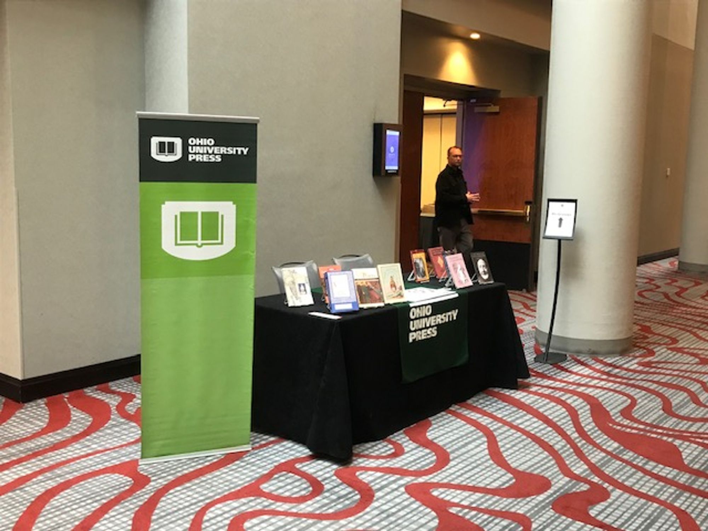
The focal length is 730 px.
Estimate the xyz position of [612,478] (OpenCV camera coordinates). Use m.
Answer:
(1.32, 1.09, 3.73)

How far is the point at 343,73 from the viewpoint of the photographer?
20.2 ft

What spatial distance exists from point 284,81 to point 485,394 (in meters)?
2.80

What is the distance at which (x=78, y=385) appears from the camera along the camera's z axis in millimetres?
4992

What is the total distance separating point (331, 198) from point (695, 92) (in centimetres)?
747

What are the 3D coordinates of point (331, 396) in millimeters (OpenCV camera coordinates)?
(-113, 673, 3750)

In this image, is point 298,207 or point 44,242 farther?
point 298,207

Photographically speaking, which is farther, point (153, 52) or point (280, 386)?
point (153, 52)

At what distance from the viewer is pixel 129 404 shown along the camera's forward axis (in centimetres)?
470

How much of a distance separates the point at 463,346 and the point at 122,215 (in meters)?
2.52

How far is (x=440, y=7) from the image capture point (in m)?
7.46

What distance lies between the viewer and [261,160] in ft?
18.2

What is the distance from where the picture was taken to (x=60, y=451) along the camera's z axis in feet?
12.8

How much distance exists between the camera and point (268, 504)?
331 centimetres

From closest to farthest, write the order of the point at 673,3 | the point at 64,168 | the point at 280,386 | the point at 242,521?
1. the point at 242,521
2. the point at 280,386
3. the point at 64,168
4. the point at 673,3

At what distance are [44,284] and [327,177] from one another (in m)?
2.42

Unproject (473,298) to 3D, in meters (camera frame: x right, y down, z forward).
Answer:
(0.79, 0.22, 4.80)

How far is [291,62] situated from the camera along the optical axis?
571cm

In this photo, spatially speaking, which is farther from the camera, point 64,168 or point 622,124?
point 622,124

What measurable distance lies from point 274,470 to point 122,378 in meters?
2.03

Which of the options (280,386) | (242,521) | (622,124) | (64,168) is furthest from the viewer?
(622,124)

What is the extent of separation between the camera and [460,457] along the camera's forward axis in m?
3.93

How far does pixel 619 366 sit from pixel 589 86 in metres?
2.24
